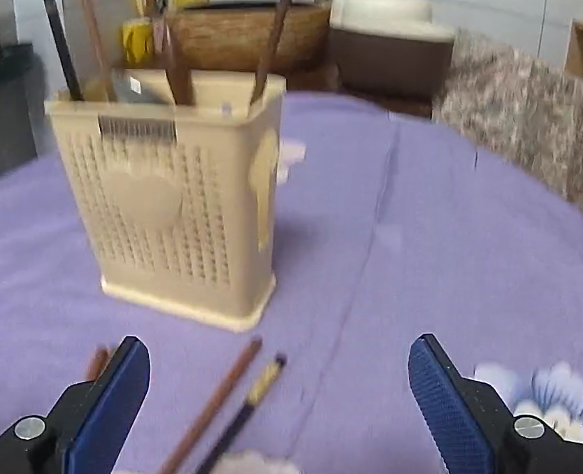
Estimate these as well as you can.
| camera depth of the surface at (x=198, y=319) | 30 cm |
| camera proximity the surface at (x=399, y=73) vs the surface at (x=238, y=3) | the surface at (x=399, y=73) |
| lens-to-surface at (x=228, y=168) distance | 22 cm |
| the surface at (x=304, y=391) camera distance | 25 cm |
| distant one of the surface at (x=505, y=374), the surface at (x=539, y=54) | the surface at (x=539, y=54) |
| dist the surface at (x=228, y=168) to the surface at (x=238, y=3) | 96 cm |
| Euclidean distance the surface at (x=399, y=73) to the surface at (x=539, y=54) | 68 cm |
